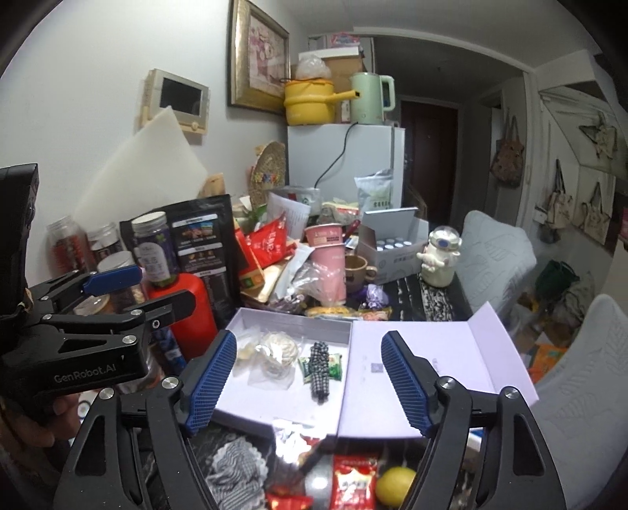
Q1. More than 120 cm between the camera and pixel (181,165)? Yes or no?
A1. no

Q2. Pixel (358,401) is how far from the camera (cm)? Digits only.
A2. 27.4

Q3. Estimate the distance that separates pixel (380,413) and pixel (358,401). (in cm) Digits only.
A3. 3.4

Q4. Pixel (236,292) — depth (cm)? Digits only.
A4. 48.7

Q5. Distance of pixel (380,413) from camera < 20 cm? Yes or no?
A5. no

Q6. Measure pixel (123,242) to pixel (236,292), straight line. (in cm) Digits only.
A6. 26.1

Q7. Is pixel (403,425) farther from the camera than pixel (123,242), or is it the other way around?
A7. pixel (123,242)

